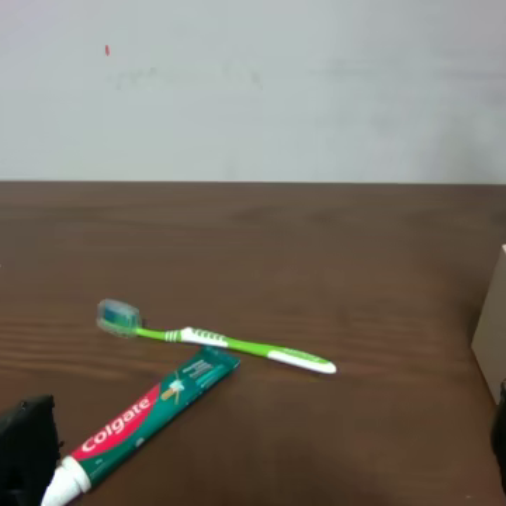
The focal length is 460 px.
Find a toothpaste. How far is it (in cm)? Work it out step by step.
Pixel: (99, 456)
Opposite edges: (123, 412), (146, 439)
Size in pixels = sqrt((146 - 123)^2 + (439 - 412)^2) = 35 px
Real size ≈ 2.1 cm
Depth = focal length * real size / size in pixels = 460 * 2.1 / 35 = 27.6 cm
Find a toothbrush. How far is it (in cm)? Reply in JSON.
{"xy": [117, 315], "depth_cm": 35.7}
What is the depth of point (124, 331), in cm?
35.7
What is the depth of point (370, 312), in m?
0.388
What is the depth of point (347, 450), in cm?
27.7
